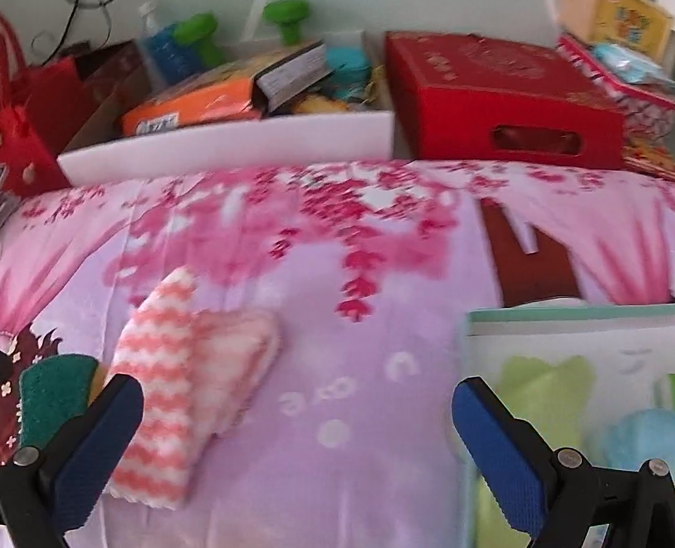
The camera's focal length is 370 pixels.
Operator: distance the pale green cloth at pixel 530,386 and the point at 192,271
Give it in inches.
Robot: 10.1
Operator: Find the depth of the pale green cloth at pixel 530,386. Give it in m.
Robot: 0.189
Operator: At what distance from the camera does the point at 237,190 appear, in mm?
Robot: 342
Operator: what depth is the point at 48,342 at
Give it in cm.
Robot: 23.8
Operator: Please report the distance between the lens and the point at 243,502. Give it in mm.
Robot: 180
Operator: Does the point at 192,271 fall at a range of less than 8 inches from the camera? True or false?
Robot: false
